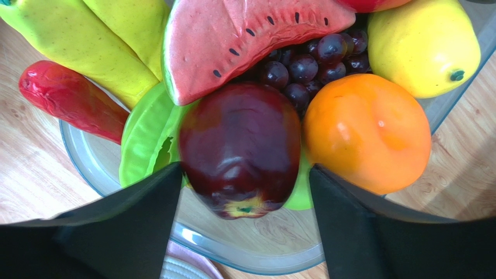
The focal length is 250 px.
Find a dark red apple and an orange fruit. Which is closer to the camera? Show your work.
Dark red apple: pixel (241, 152), depth ≈ 11.5 cm
Orange fruit: pixel (367, 131), depth ≈ 14.0 cm
Compare the depths: 11.5 < 14.0
Answer: dark red apple
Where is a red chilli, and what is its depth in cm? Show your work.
Pixel: (73, 99)
Edges: (65, 120), (86, 78)
Span in the image = √((86 - 65)² + (120 - 78)²) = 47 px
True span ≈ 3.0 cm
Distance from the camera = focal length · true span / span in the image = 250 · 3.0 / 47 = 16.0 cm
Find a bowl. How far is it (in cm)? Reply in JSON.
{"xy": [244, 244], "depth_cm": 20.4}
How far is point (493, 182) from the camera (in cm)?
27.2
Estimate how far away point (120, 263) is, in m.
0.078
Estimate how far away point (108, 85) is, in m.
0.170
